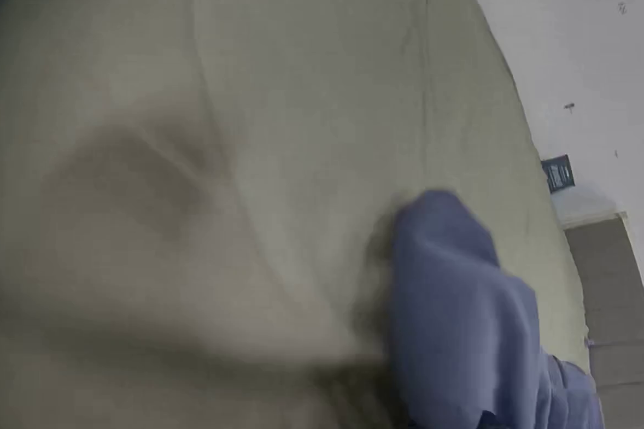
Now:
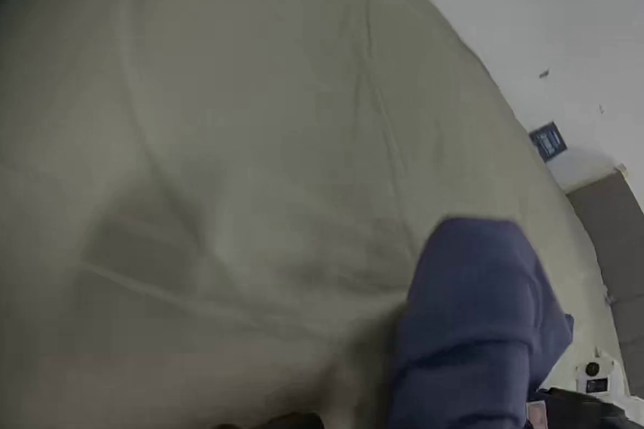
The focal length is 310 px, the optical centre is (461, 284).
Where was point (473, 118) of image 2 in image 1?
[497, 123]
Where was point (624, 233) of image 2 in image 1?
[615, 279]
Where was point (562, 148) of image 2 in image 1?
[570, 183]
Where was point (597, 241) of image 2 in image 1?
[586, 281]
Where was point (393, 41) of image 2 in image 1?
[440, 23]
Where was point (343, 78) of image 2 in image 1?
[389, 27]
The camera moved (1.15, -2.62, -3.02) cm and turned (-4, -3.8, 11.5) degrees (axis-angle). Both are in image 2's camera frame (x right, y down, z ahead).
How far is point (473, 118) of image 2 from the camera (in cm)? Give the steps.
Same point in image 1: (497, 123)
Lens distortion: too large to triangulate
Depth by eye ≈ 45.2 cm
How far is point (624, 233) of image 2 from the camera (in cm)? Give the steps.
Same point in image 1: (615, 279)
Lens distortion: too large to triangulate
Depth by eye ≈ 116.3 cm
